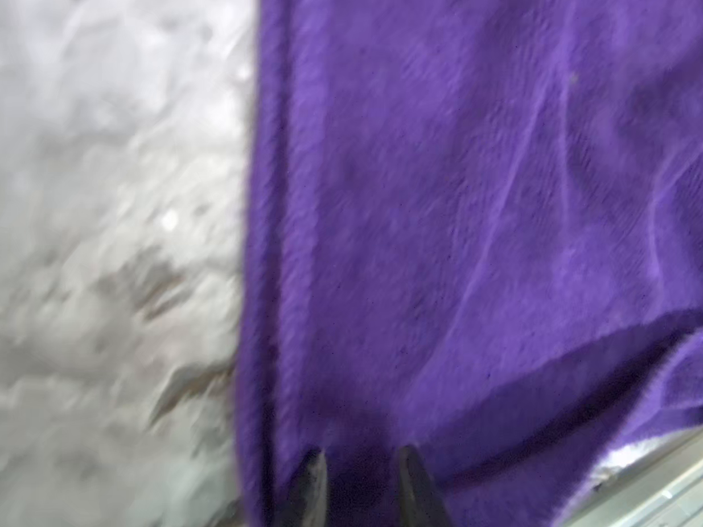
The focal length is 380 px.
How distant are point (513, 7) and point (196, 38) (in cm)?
6.5

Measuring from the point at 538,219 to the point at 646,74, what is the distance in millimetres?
46

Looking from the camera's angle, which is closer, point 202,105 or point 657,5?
point 202,105

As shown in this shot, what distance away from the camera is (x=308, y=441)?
0.304 feet

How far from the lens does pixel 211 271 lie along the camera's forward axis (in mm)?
76

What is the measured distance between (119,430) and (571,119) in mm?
121

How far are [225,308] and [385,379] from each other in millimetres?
42

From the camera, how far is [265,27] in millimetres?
67

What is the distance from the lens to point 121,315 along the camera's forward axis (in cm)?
7.2

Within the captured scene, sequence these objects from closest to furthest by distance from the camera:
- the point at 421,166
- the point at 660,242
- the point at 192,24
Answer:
the point at 192,24 → the point at 421,166 → the point at 660,242

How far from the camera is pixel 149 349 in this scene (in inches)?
3.00

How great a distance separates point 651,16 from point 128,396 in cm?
14.6

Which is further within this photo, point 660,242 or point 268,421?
point 660,242

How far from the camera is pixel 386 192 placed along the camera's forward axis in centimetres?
8.4

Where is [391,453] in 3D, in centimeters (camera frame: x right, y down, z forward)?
(1.1, 4.7, 10.3)

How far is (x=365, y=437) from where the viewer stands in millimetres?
99

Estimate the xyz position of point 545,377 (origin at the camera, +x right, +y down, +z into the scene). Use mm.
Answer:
(62, 34, 121)

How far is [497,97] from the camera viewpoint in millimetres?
84

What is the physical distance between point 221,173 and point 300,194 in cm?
1.5

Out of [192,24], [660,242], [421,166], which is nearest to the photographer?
[192,24]

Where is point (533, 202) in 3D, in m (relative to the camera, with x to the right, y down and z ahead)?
(0.047, -0.015, 0.097)

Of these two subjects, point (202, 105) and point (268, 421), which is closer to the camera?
point (202, 105)

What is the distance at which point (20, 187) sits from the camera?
0.061 meters
